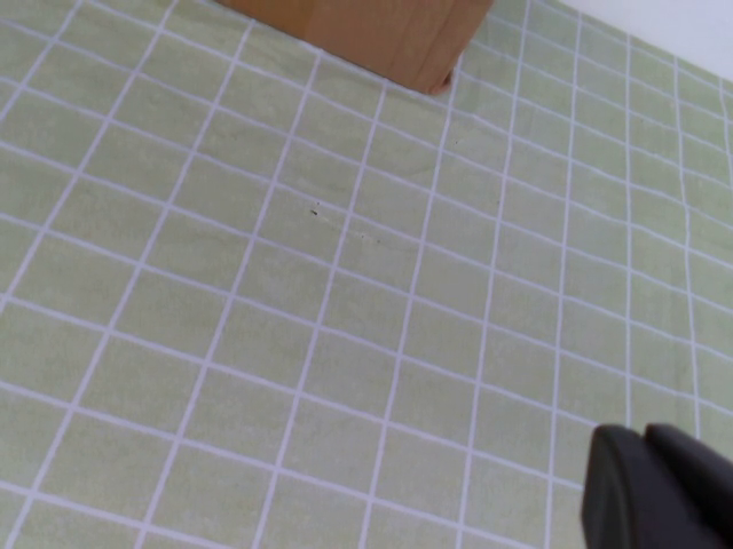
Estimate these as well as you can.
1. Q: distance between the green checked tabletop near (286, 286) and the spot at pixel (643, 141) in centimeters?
34.0 cm.
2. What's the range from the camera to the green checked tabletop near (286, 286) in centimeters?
39.2 cm.
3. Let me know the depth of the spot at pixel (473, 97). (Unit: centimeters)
52.1 cm.
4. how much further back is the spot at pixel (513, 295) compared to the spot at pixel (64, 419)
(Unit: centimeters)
12.3 cm.
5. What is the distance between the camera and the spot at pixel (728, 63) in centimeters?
63.7 cm.
